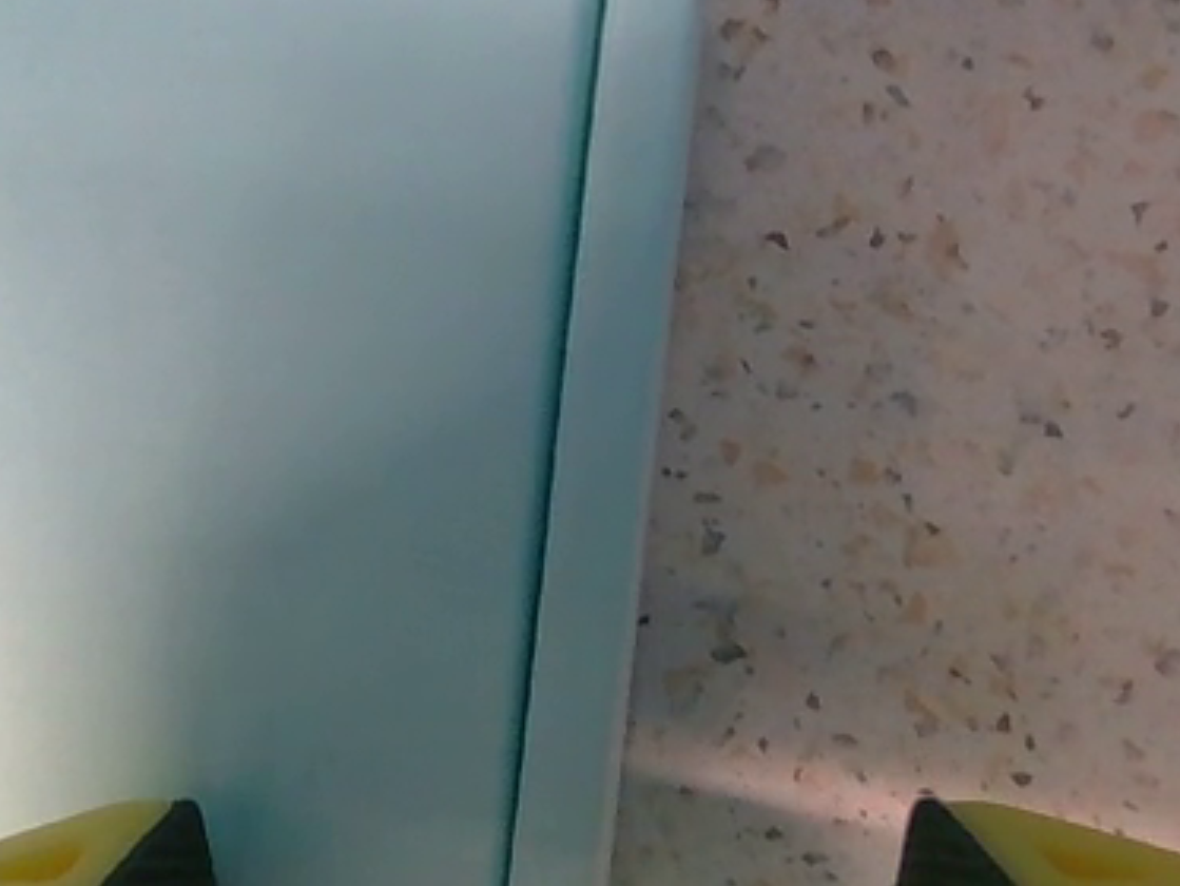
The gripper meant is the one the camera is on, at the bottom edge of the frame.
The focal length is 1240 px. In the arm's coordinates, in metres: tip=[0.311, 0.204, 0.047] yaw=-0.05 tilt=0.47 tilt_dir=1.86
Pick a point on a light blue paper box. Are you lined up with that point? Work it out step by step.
Light blue paper box: pixel (96, 264)
Spot straight below the gripper: (557, 865)
Error right in the image ≈ -0.035 m
Error up in the image ≈ 0.045 m
Image right, in the arm's axes = (cos(yaw), sin(yaw)) = (cos(-0.05), sin(-0.05)) = (0.999, -0.050)
Image up, in the arm's axes = (-sin(yaw), cos(yaw)) = (0.050, 0.999)
Move = error right × image right + error up × image up = -0.035 × (0.999, -0.050) + 0.045 × (0.050, 0.999) = (-0.033, 0.047) m
New position = tip + move = (0.311, 0.204) + (-0.033, 0.047) = (0.278, 0.251) m
Distance to move = √((-0.033)² + 0.047²) = 0.057 m
Lined up (within 0.02 m)? 0.057 ≥ 0.02, so no
